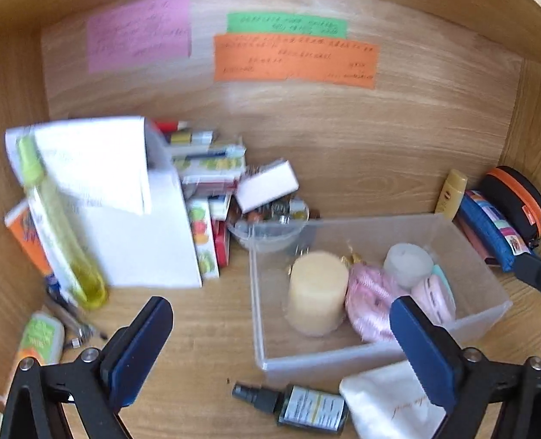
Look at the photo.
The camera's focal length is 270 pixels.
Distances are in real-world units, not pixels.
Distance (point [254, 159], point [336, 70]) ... 16.3 centimetres
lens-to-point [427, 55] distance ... 27.4 centimetres
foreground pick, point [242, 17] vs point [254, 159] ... point [242, 17]
